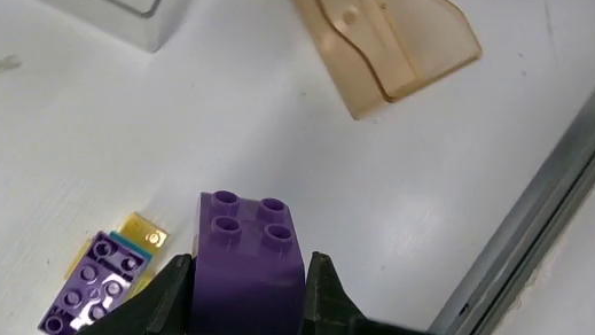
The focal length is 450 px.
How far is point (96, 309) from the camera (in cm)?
24.5
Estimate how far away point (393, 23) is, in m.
0.365
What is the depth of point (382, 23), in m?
0.363
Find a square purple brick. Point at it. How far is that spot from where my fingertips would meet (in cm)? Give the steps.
Where the fingertips would meet: pixel (223, 270), depth ≈ 14.9 cm
Square purple brick: pixel (244, 236), depth ≈ 14.1 cm
Forward = object depth - fingertip depth = 14.1 - 14.9 = -0.8 cm
Right of the fingertips ≈ 0.7 cm
Down from the fingertips ≈ -1.1 cm
Distance = sqrt(forward^2 + right^2 + down^2) = sqrt((-0.8)^2 + 0.7^2 + (-1.1)^2) = 1.5 cm
